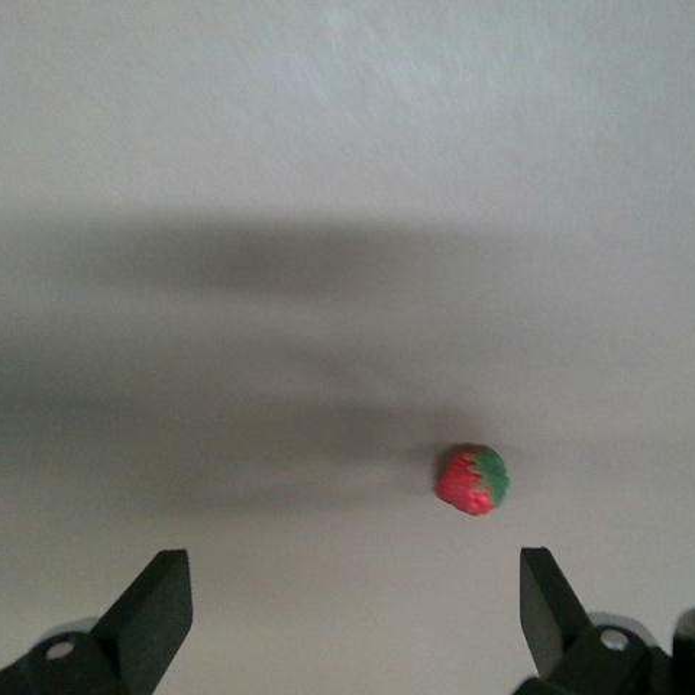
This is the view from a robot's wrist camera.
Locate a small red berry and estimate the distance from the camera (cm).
<471, 481>, 26.9 centimeters

